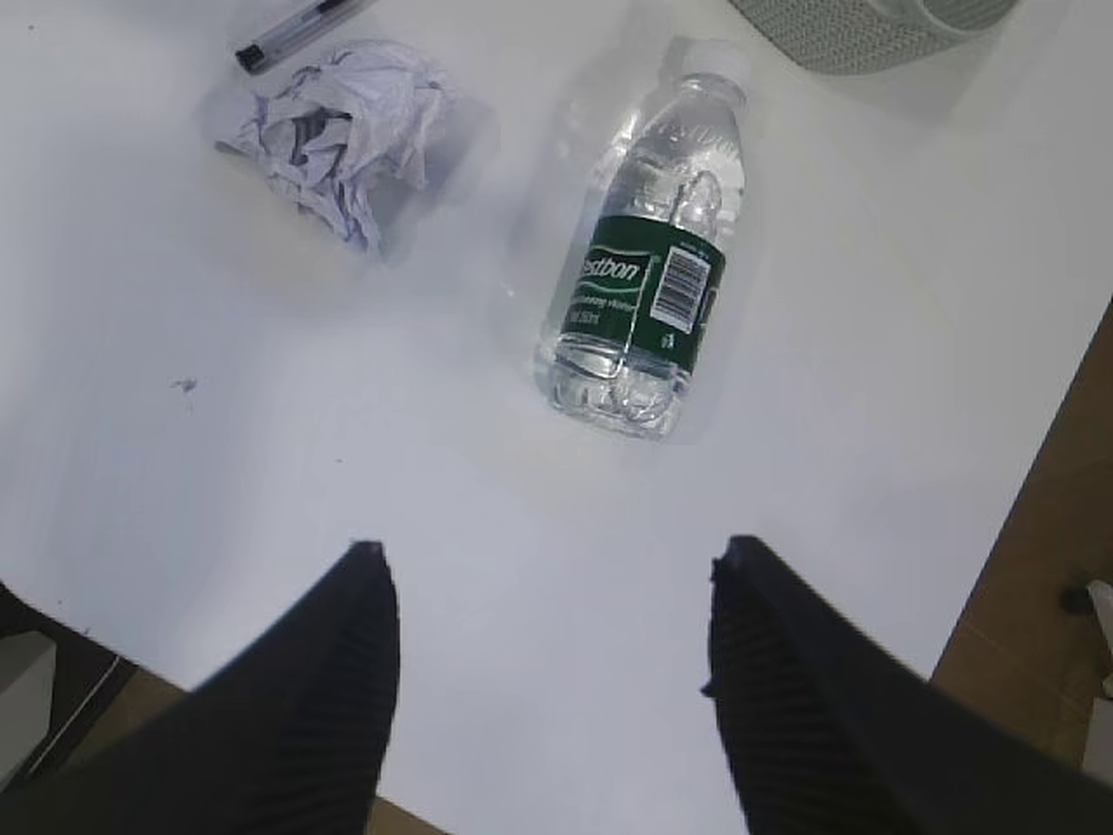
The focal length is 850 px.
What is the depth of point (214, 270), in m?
0.344
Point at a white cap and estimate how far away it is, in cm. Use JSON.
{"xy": [720, 60], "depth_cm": 37.9}
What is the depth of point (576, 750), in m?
0.389
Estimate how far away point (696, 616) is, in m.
0.412
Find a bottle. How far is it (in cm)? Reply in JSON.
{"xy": [623, 352], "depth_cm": 34.3}
